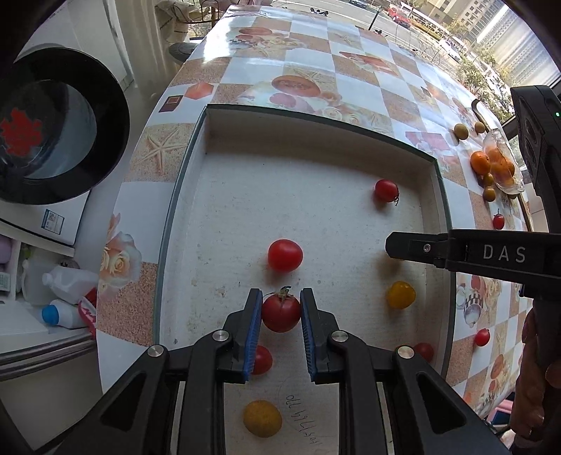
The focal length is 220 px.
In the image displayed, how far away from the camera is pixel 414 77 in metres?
0.26

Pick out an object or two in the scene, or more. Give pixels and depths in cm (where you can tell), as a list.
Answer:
- green stem [284,293]
- white tray [316,168]: 16.7 cm

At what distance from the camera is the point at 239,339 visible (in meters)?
0.07

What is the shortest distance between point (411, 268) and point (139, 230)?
0.22 metres

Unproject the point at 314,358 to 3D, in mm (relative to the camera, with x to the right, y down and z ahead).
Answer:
(11, 41, 66)

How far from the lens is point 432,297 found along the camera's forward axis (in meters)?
0.15

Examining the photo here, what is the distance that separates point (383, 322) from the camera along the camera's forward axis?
14.7 centimetres

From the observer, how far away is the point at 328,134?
157 mm

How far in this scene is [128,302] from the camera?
12.6 cm

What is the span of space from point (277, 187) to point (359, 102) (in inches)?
6.26

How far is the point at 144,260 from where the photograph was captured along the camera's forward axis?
0.14 meters

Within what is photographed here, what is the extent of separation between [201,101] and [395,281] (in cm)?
23.8

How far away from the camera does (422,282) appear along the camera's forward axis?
162 millimetres

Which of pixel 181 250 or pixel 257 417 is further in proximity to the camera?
pixel 181 250

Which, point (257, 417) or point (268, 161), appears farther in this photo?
point (268, 161)

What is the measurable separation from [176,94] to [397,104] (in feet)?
0.89

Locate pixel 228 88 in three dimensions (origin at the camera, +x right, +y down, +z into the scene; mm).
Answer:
(-56, -158, 180)

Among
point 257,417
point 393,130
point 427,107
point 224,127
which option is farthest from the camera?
point 427,107
